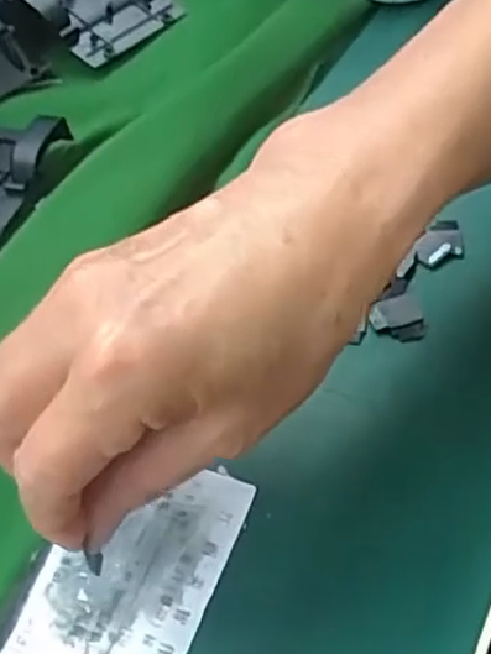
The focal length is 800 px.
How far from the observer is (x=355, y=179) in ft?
0.706

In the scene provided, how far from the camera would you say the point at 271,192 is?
0.215m

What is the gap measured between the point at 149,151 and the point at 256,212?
0.532 feet

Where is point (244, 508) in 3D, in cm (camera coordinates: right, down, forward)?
(-0.1, 6.1, 27.1)

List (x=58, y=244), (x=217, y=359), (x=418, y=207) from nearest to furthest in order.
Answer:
(x=217, y=359) < (x=418, y=207) < (x=58, y=244)

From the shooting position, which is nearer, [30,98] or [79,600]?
[79,600]

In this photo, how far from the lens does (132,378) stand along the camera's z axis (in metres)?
0.187

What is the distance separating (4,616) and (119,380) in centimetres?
11.5

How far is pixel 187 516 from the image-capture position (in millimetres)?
270

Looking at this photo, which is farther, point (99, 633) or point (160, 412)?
point (99, 633)

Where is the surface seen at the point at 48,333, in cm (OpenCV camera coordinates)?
(-5.1, 0.2, 20.2)

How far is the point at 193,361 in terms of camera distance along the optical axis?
19.1 centimetres

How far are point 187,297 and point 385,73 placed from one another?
104 mm

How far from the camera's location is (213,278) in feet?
0.650

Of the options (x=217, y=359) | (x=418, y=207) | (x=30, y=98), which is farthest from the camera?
(x=30, y=98)

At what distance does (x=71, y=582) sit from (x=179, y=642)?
0.136 ft

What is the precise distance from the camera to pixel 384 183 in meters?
0.215

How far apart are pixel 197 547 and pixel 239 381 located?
0.295 feet

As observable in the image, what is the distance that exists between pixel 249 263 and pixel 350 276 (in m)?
0.029

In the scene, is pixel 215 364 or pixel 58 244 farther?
pixel 58 244

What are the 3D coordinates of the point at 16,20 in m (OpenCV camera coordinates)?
(-0.120, -0.161, 0.414)

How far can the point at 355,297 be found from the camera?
214 millimetres

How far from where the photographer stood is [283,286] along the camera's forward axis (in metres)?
0.203
